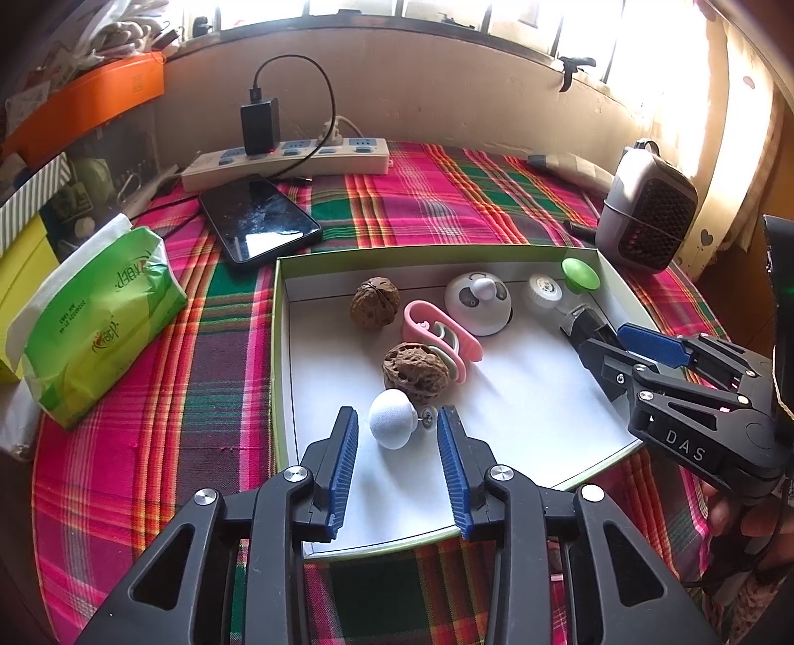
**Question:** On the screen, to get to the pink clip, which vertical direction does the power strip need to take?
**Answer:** Down.

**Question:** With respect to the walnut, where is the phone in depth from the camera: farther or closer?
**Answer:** Farther.

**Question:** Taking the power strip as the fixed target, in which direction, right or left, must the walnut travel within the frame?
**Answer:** Left.

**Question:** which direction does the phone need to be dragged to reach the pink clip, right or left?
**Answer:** Right.

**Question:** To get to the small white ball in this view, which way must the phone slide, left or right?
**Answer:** Right.

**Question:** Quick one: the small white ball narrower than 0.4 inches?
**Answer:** No.

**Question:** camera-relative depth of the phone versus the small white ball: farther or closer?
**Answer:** Farther.

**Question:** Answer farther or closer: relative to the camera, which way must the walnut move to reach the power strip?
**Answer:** Farther.

